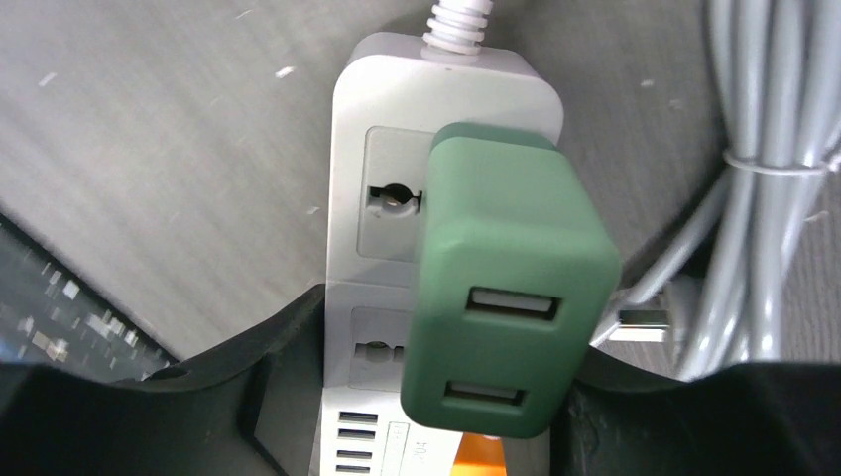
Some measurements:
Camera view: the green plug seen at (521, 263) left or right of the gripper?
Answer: right
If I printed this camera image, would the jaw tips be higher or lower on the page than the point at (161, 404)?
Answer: higher
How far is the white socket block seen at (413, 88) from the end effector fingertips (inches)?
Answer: 3.2
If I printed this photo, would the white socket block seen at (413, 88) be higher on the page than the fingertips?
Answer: yes
